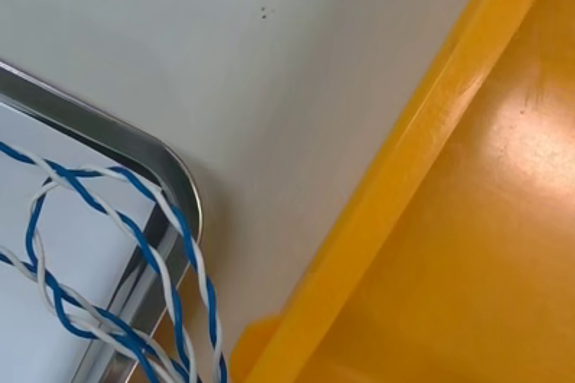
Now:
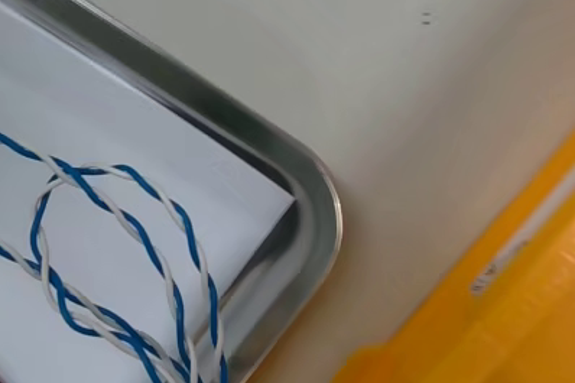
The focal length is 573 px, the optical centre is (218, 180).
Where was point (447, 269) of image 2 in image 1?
[321, 240]
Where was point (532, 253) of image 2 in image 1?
[352, 209]
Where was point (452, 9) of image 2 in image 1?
[285, 2]
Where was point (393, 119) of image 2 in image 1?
[249, 107]
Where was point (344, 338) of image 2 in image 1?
[238, 316]
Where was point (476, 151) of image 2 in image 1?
[328, 128]
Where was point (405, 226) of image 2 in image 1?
[276, 204]
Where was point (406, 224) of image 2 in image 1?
[277, 203]
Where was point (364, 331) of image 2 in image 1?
[256, 307]
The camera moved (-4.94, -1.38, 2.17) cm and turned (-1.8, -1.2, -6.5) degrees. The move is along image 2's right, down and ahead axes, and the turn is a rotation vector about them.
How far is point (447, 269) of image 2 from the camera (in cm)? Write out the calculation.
In image 1: (321, 240)
Lens distortion: small
With the camera's turn undone = (321, 240) rotated by (1.8, 1.2, 6.5) degrees = (327, 234)
Parallax in x = 327 − 447 = -120 px
Pixels from centre = 327 − 218 = 109 px
Depth = (focal length × move right − pixels from centre × move ahead) / parallax = (573 × (-4.94) − 109 × 2.17) / (-120) = (-2830.62 − 236.53) / (-120) = -3067.15 / (-120) = 25.6 cm
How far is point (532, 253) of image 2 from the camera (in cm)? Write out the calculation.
In image 1: (352, 209)
Lens distortion: small
With the camera's turn undone = (352, 209) rotated by (1.8, 1.2, 6.5) degrees = (361, 207)
Parallax in x = 361 − 532 = -171 px
Pixels from centre = 361 − 218 = 143 px
Depth = (focal length × move right − pixels from centre × move ahead) / parallax = (573 × (-4.94) − 143 × 2.17) / (-171) = (-2830.62 − 310.31) / (-171) = -3140.93 / (-171) = 18.4 cm
